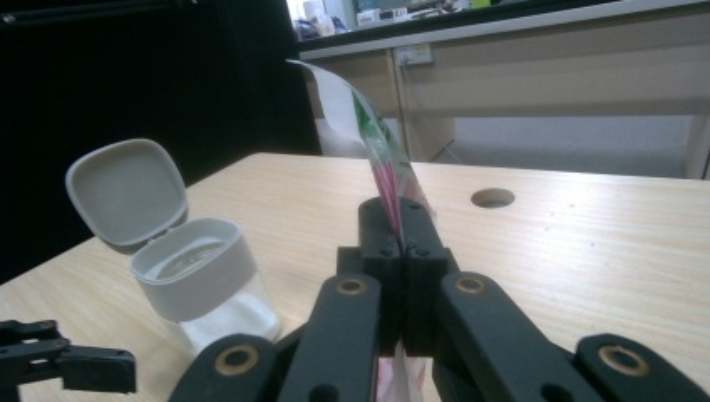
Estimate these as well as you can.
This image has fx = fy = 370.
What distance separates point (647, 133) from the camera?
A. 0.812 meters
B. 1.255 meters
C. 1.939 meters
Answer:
C
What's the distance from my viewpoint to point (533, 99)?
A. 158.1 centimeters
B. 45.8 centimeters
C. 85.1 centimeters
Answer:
A
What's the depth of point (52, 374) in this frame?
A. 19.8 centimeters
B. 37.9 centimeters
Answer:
A
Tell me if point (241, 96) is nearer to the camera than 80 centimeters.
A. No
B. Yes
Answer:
A
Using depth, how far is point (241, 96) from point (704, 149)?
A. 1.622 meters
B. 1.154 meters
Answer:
A
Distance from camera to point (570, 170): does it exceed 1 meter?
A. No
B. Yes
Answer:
B
